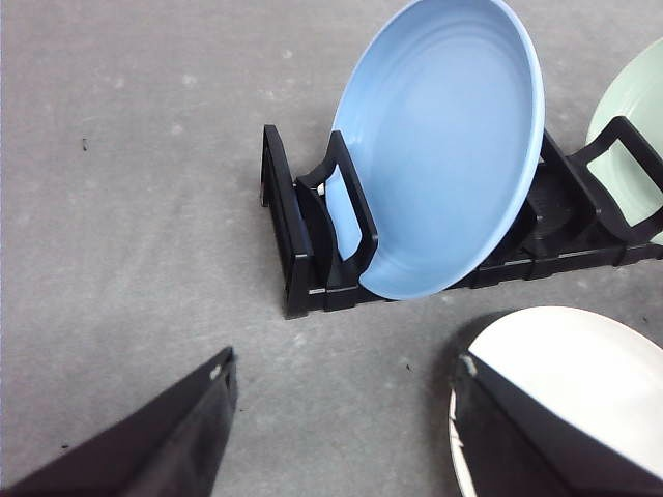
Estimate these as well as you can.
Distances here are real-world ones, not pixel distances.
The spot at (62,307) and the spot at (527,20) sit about 66.9cm from each other.
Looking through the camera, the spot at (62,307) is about 32.5cm away.
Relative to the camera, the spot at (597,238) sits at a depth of 41.6cm.
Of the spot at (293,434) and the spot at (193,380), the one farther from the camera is the spot at (293,434).
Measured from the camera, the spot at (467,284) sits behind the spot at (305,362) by 5.8cm.
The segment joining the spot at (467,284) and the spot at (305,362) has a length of 15.0cm.
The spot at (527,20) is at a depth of 66.4cm.
